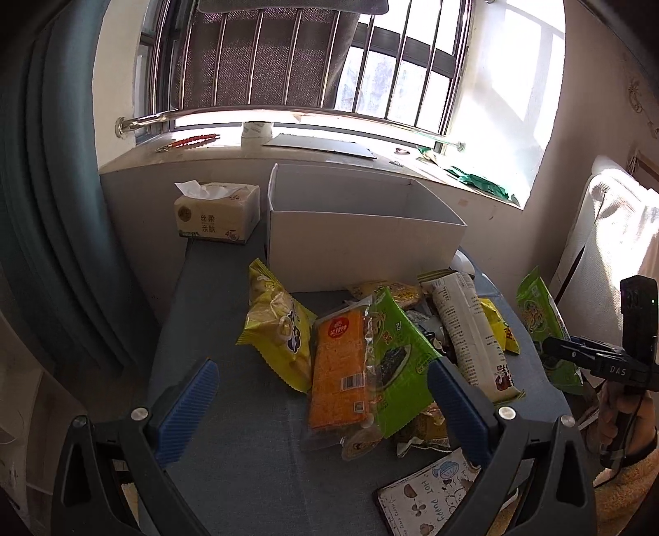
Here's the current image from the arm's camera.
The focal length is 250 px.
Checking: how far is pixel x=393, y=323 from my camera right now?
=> approximately 226 millimeters
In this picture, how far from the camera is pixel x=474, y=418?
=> approximately 68 millimeters
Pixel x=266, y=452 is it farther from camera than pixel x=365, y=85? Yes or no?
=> no
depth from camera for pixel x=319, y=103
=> approximately 731 millimeters
